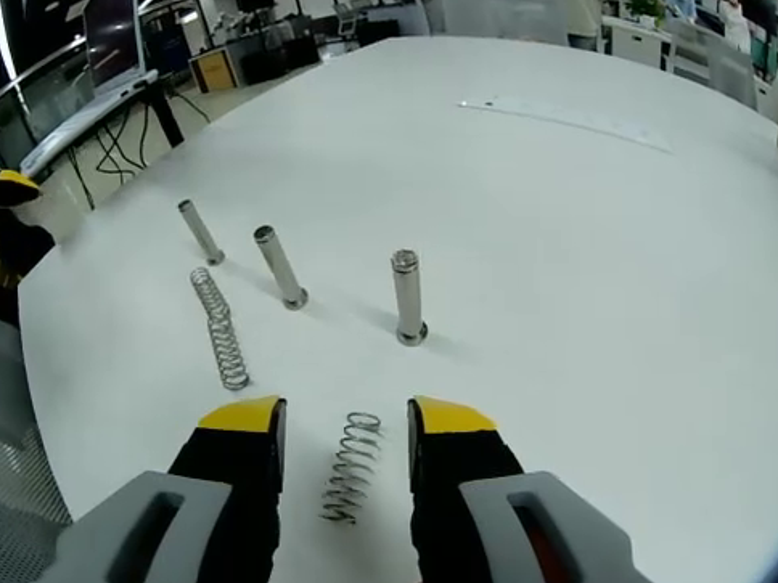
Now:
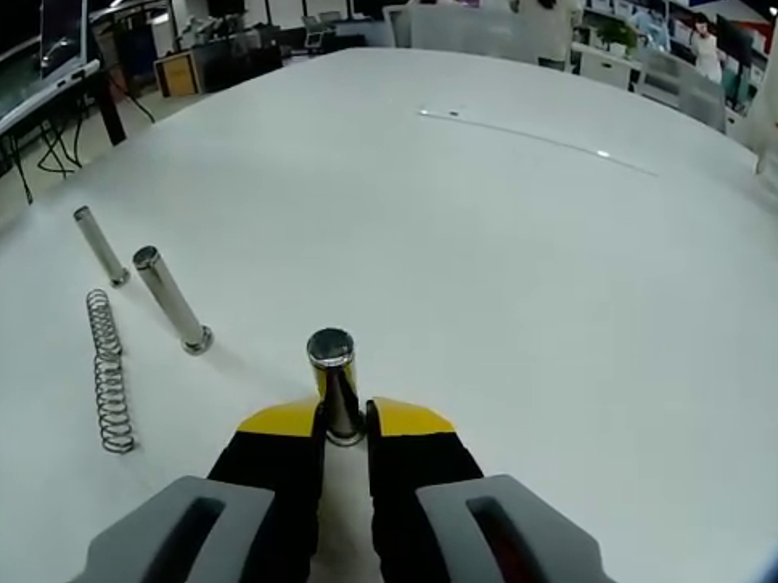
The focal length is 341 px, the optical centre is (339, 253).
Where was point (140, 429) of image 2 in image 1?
[251, 370]
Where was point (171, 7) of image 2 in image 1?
[199, 5]
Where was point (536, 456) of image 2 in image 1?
[558, 374]
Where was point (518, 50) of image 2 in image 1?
[548, 30]
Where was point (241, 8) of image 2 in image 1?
[271, 2]
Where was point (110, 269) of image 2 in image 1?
[208, 250]
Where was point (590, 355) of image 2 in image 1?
[601, 301]
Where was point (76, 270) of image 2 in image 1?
[168, 255]
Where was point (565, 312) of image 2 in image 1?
[581, 268]
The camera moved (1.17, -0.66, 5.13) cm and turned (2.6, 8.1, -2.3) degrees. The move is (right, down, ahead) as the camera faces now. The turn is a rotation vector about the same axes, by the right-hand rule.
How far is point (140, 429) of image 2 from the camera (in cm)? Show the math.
Same point in image 1: (251, 370)
Lens distortion: too large to triangulate
Estimated depth ≈ 11.9 cm
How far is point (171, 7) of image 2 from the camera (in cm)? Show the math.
Same point in image 1: (199, 5)
Lens distortion: too large to triangulate
Estimated depth ≈ 431.0 cm
